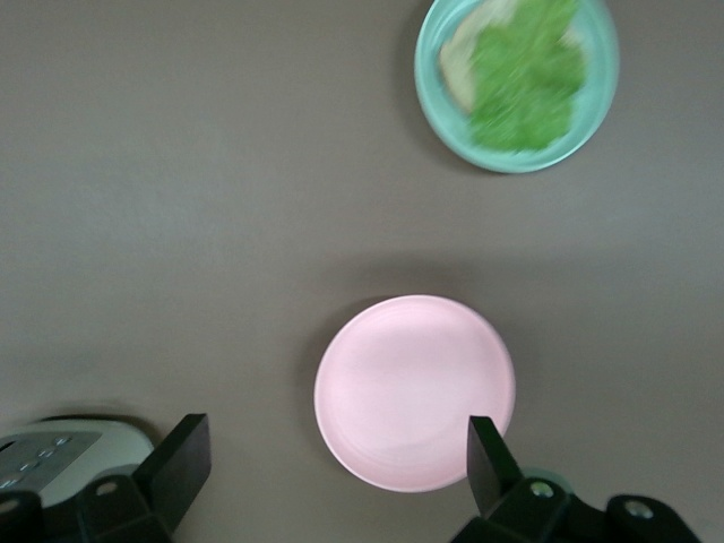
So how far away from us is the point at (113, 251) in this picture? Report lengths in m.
About 0.415 m from the camera.
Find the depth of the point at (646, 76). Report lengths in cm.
45.6 cm.
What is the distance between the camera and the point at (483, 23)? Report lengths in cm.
Maybe 41.2 cm.
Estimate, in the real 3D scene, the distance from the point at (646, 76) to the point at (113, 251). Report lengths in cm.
56.9 cm
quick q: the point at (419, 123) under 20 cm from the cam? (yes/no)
no
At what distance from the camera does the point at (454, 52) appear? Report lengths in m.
Looks like 0.417 m.
